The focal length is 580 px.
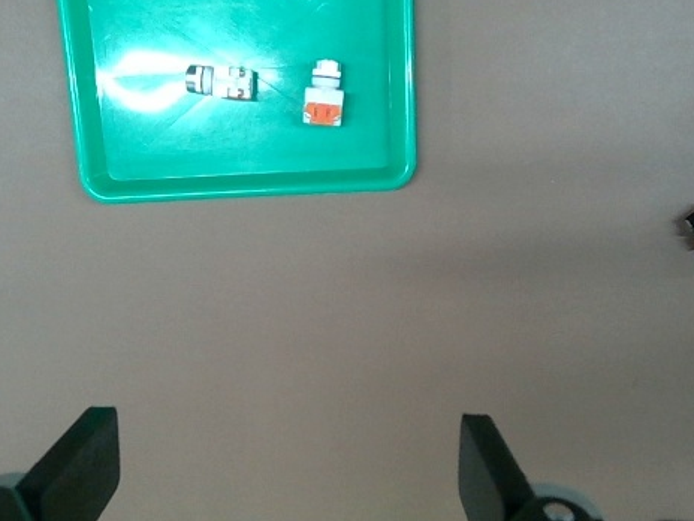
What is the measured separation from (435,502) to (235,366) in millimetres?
286

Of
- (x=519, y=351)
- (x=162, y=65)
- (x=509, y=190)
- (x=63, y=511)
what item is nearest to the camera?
(x=63, y=511)

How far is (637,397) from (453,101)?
395 millimetres

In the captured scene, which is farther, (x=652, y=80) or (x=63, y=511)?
(x=652, y=80)

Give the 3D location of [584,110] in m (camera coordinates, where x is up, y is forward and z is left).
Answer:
(0.154, 0.591, -0.242)

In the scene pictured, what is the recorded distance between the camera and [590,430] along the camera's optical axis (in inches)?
26.78

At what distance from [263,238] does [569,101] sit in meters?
0.344

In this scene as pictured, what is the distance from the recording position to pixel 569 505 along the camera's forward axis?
11.0 centimetres

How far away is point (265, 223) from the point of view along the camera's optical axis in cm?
60.7

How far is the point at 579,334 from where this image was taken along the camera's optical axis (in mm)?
651

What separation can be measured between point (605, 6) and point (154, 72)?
453mm

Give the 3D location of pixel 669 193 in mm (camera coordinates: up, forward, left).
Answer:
(71, 617, -340)

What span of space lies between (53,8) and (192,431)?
1.547 feet

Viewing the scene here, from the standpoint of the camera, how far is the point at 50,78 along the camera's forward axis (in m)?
0.561

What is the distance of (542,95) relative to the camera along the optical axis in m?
0.586

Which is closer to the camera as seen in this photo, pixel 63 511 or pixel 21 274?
pixel 63 511

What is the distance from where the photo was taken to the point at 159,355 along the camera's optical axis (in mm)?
638

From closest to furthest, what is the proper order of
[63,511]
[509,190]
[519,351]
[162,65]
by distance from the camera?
[63,511]
[162,65]
[509,190]
[519,351]

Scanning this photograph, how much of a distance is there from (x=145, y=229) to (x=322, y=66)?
0.250 meters

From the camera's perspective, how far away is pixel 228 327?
24.91 inches

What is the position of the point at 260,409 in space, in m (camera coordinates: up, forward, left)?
(-0.167, 0.658, 0.097)

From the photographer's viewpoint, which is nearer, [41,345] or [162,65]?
[162,65]

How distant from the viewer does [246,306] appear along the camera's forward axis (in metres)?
0.628
